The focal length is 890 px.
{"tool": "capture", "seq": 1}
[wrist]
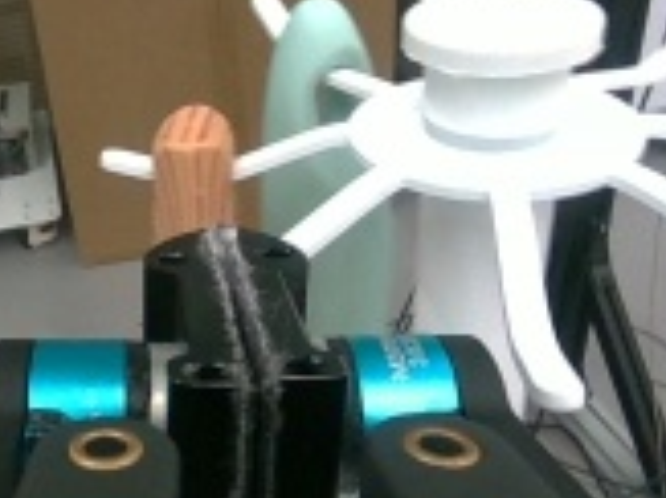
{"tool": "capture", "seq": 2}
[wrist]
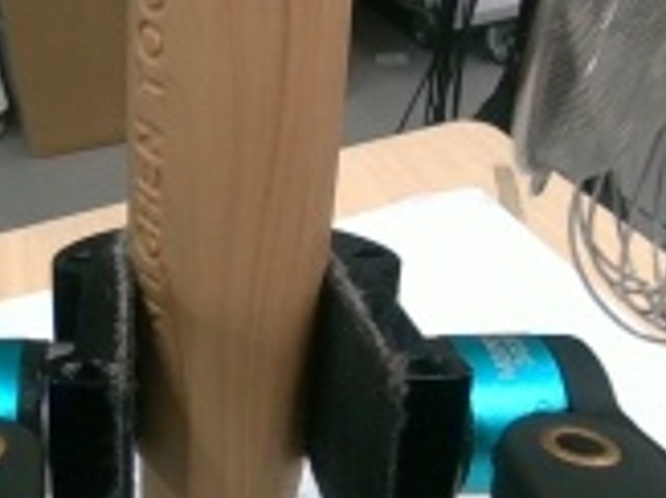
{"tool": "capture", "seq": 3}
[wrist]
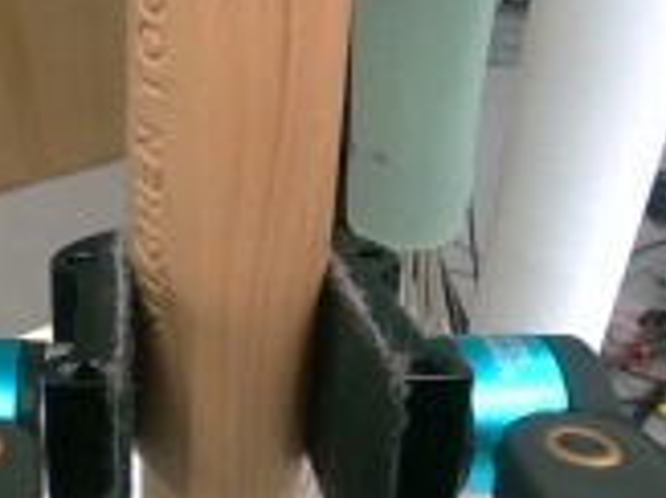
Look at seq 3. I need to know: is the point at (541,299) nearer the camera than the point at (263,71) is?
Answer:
no
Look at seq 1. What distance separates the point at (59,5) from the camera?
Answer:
roughly 1.65 metres
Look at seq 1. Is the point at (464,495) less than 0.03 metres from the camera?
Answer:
no
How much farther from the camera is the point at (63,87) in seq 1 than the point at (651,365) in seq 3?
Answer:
0.24 metres
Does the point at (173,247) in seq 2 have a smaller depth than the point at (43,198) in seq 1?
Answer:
yes
